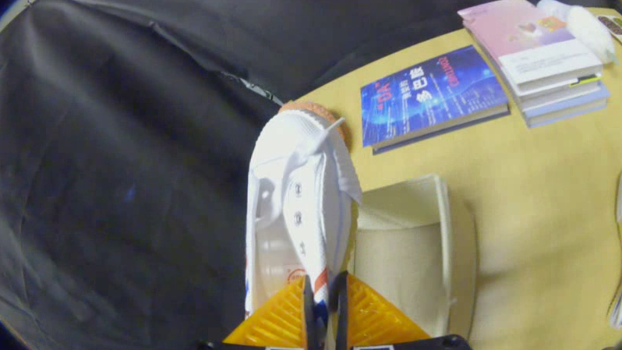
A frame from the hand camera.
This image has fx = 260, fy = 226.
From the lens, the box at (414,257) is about 323 mm away.
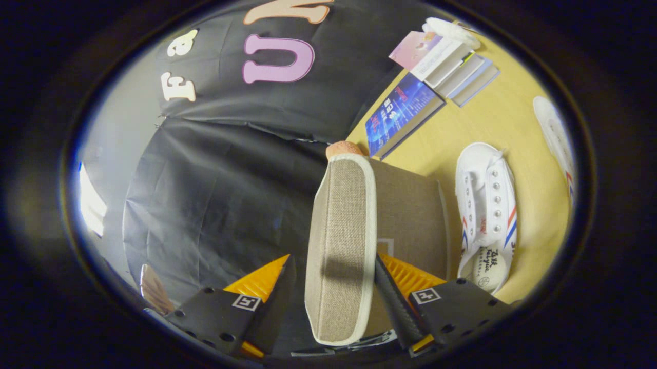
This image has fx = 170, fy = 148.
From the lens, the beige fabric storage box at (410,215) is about 186 mm away.
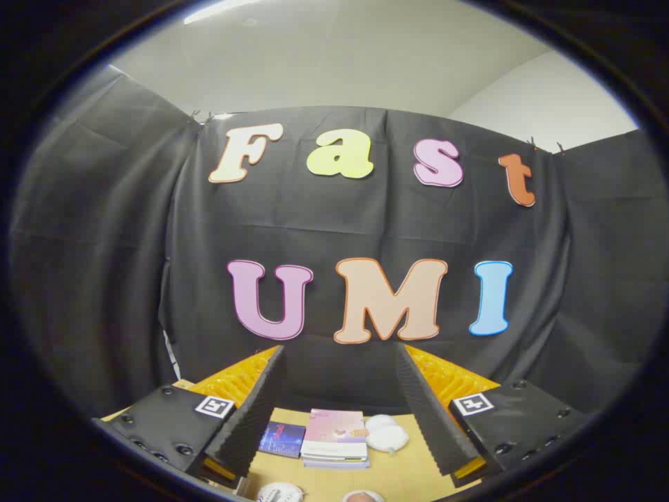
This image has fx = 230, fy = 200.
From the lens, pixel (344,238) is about 760 mm away.
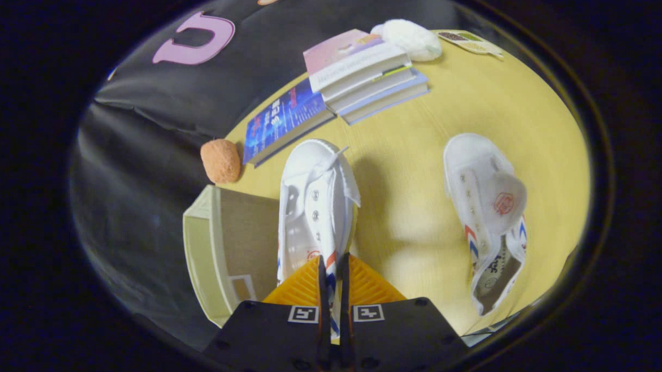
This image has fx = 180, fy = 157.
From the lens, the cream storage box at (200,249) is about 255 mm away.
